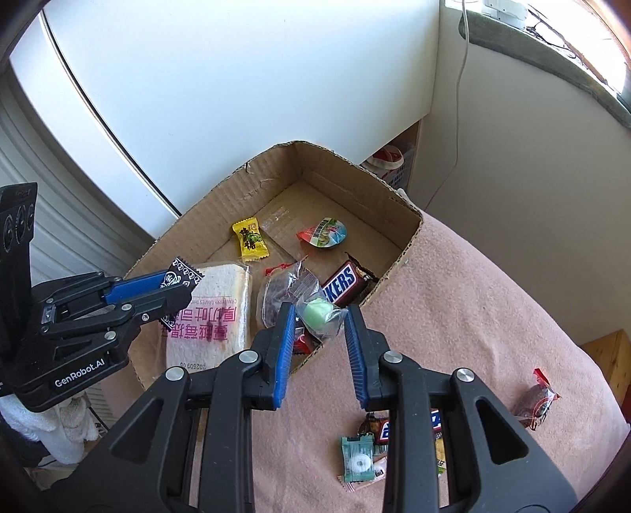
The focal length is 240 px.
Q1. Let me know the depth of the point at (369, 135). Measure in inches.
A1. 17

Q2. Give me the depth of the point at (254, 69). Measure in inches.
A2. 8

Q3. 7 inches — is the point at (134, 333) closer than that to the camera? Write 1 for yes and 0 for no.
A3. 1

